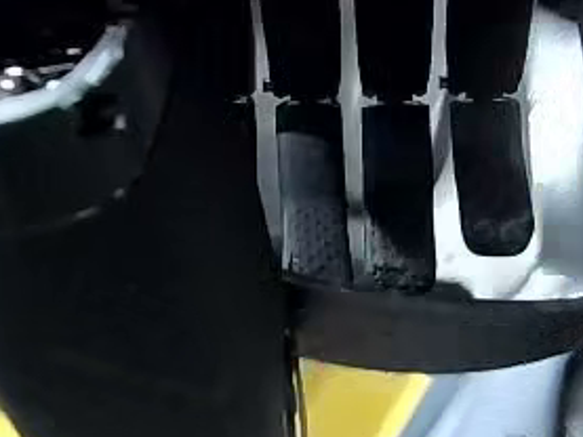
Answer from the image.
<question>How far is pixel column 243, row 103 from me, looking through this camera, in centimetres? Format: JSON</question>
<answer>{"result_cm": 7.4}</answer>
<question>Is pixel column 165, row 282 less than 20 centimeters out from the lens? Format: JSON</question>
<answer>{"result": true}</answer>
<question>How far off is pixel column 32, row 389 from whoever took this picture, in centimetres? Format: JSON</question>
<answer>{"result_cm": 7.5}</answer>
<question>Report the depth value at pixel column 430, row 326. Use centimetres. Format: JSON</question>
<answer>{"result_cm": 9.0}</answer>
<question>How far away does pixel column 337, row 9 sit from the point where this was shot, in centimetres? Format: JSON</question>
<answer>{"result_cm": 9.1}</answer>
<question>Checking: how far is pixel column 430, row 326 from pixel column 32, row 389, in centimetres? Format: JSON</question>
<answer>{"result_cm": 5.1}</answer>
